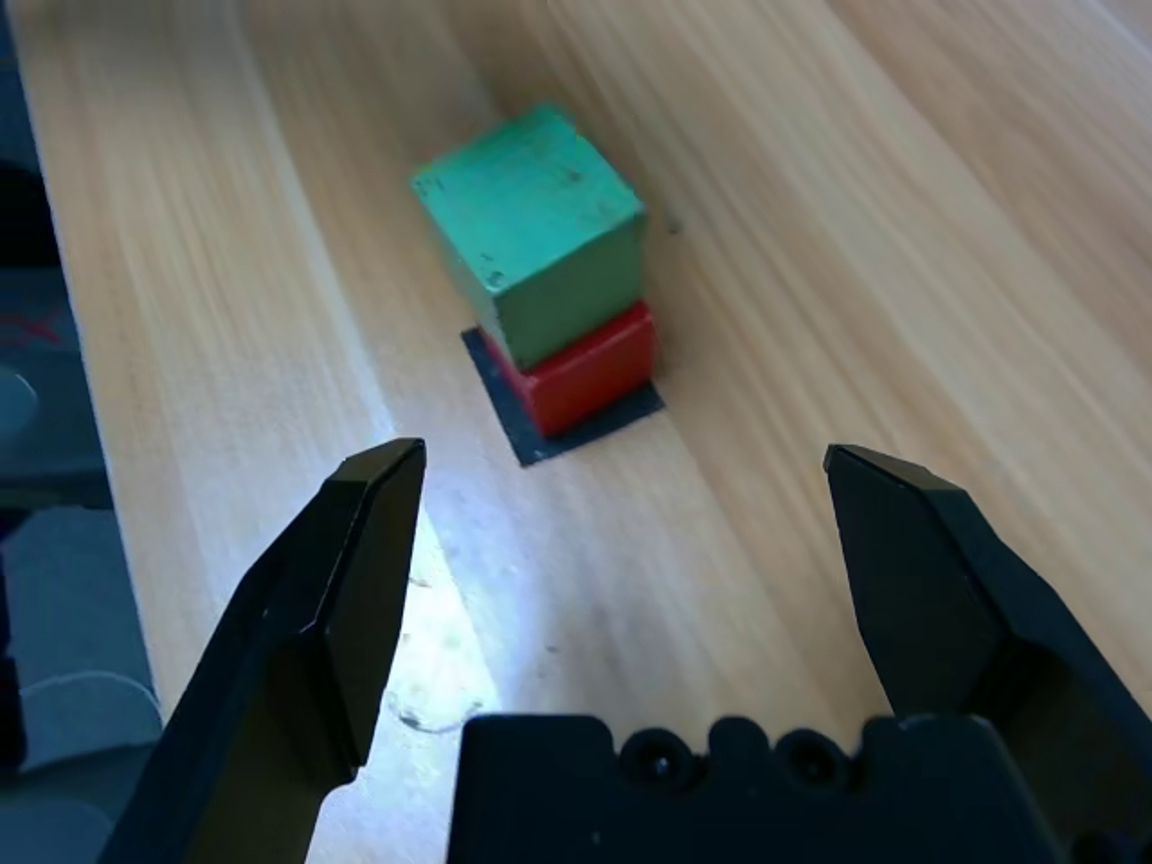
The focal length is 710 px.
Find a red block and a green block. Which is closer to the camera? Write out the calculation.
Red block: at (598, 369), depth ~ 20.3 cm
Green block: at (537, 220), depth ~ 16.5 cm
Compare the depths: 16.5 < 20.3
Closer: green block
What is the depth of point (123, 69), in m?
0.303
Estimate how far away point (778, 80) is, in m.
0.277
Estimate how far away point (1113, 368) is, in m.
0.222
